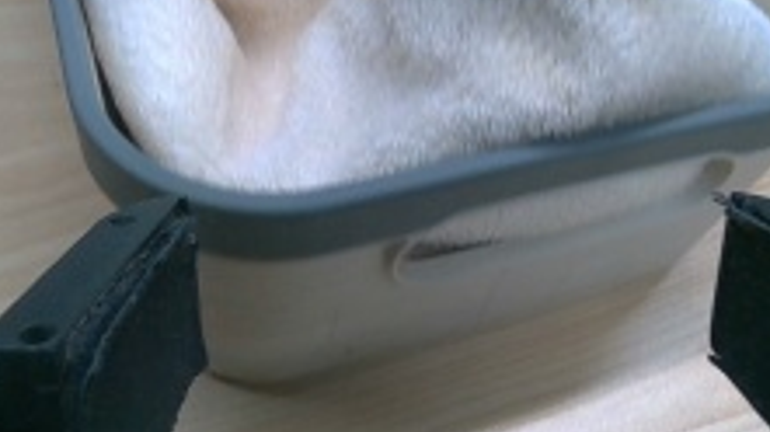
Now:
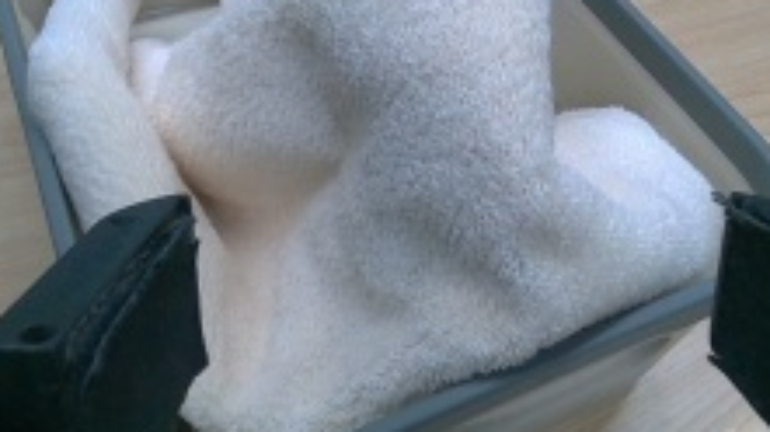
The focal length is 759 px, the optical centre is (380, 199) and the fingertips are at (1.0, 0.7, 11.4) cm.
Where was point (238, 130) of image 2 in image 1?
out of view
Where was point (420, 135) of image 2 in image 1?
out of view
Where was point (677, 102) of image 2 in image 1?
out of view
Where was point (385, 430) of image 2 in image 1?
[411, 181]
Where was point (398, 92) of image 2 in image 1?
out of view
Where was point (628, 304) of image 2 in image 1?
[699, 94]
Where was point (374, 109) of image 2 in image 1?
out of view
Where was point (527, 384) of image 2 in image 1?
[578, 171]
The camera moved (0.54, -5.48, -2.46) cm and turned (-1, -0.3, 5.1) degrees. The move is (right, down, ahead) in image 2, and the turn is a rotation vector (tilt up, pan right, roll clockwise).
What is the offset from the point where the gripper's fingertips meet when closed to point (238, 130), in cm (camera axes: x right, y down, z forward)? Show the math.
In image 1: out of view, so can't triangulate
Depth by eye ≈ 20.7 cm
Right of the camera = (x − centre x) × depth / focal length = (238 − 380) × 20.7 / 759 = -3.9 cm
Down from the camera = (y − centre y) × depth / focal length = (130 − 199) × 20.7 / 759 = -1.9 cm
Offset = (right, down, depth) − fingertips = (-3.9, -1.9, 20.7) − (1.0, 0.7, 11.4) = (-4.9, -2.6, 9.3) cm
Is that point where the fingertips would close? no
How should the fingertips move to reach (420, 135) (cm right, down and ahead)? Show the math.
In image 1: out of view, so can't triangulate
Depth by eye ≈ 15.7 cm
Right of the camera = (x − centre x) × depth / focal length = (420 − 380) × 15.7 / 759 = 0.8 cm
Down from the camera = (y − centre y) × depth / focal length = (135 − 199) × 15.7 / 759 = -1.3 cm
Offset = (right, down, depth) − fingertips = (0.8, -1.3, 15.7) − (1.0, 0.7, 11.4) = (-0.2, -2.0, 4.3) cm
Is that point where the fingertips would close? no
